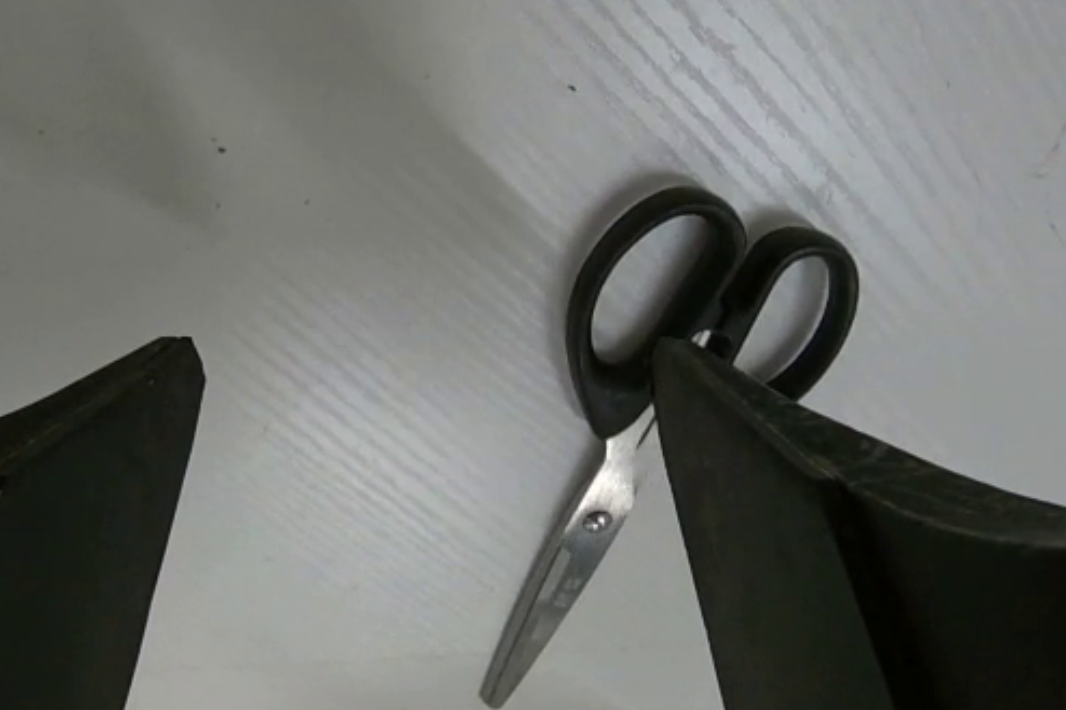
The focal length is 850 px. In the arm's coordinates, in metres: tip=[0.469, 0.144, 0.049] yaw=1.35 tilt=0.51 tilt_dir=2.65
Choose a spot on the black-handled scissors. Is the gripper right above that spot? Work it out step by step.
Black-handled scissors: at (717, 303)
Spot straight below the gripper: (406, 282)
Gap right in the image ≈ 0.068 m
Gap up in the image ≈ -0.007 m
Image right, in the arm's axes = (cos(yaw), sin(yaw)) = (cos(1.35), sin(1.35)) = (0.219, 0.976)
Image up, in the arm's axes = (-sin(yaw), cos(yaw)) = (-0.976, 0.219)
Move = gap right · image right + gap up · image up = 0.068 · (0.219, 0.976) + (-0.007) · (-0.976, 0.219) = (0.022, 0.065) m
New position = tip + move = (0.469, 0.144) + (0.022, 0.065) = (0.491, 0.209) m
Length of the move = √(0.022² + 0.065²) = 0.069 m
Lined up (within 0.02 m)? 0.069 ≥ 0.02, so no
